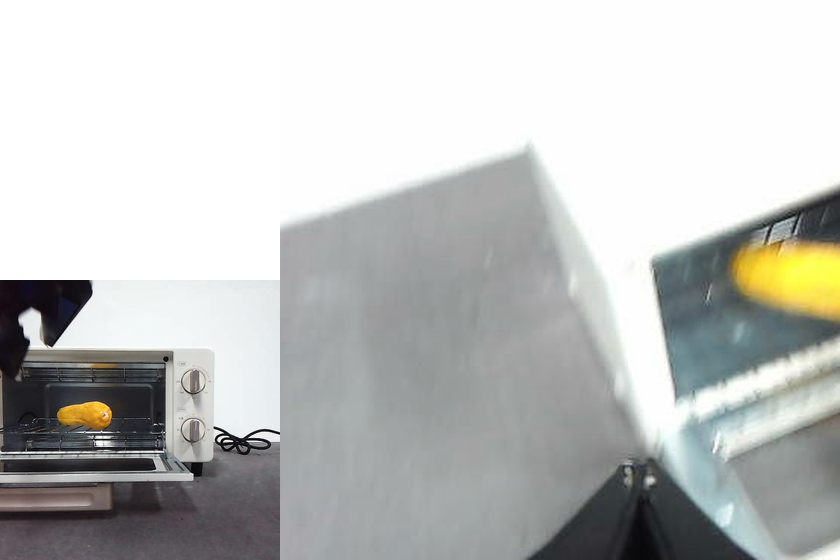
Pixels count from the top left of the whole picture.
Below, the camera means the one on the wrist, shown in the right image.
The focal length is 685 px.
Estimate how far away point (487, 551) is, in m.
0.49
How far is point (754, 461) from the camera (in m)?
0.50
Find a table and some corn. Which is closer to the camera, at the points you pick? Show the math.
Table: at (342, 405), depth ~ 60.9 cm
Corn: at (833, 282), depth ~ 44.1 cm
Compare the depths: 44.1 < 60.9
Closer: corn
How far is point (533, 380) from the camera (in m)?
0.59
